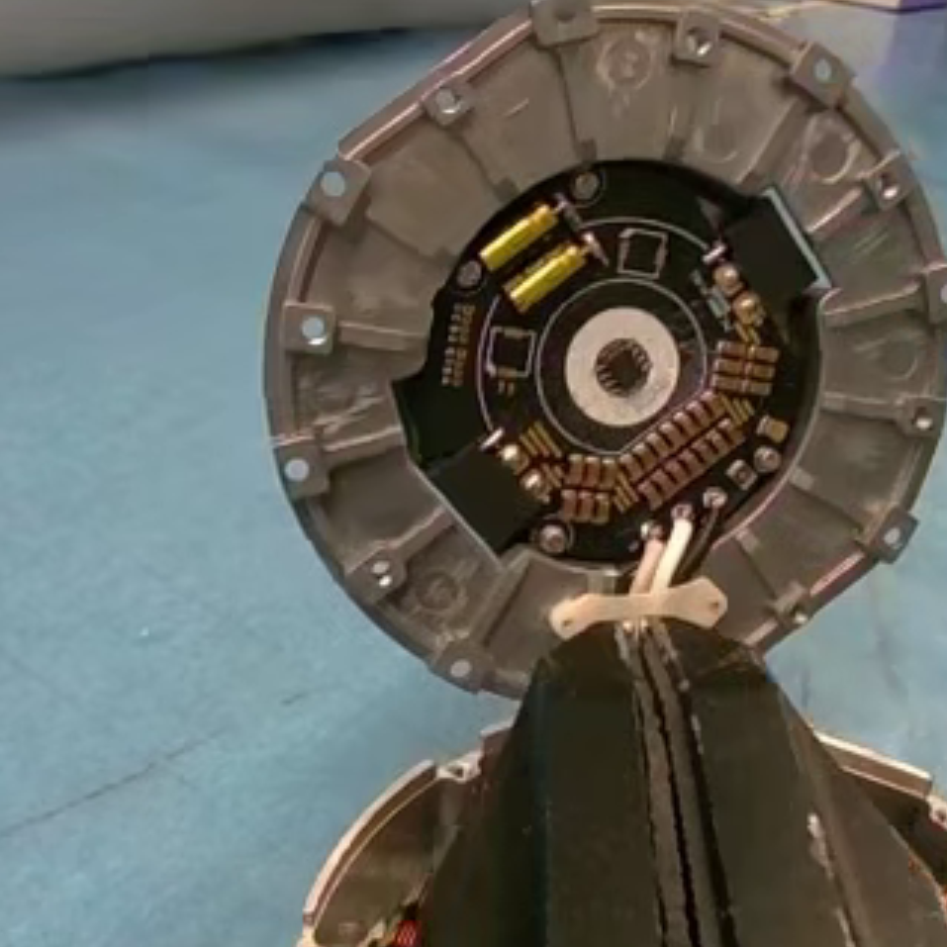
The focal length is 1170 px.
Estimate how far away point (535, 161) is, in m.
0.134
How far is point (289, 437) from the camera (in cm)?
13.5
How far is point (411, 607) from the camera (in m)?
0.146
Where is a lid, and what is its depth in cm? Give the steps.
Location: (618, 283)
Opposite edges: (313, 537), (904, 161)
Size in the image = √((904 - 313)² + (537 - 161)²) = 700 px
Real size ≈ 8.4 cm
Distance = focal length · real size / size in the image = 1170 · 8.4 / 700 = 14.0 cm
